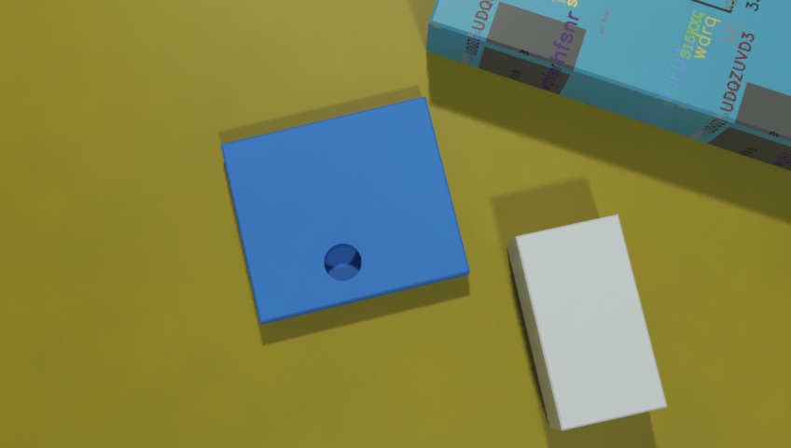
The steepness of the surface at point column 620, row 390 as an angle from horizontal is 0°.
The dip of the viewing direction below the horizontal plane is 81°.
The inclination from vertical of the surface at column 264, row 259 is 90°.
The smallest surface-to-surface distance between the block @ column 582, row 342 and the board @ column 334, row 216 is 1.3 cm.
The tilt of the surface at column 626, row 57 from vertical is 90°.
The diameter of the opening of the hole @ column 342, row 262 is 1.1 cm.
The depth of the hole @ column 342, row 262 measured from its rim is 0.7 cm.
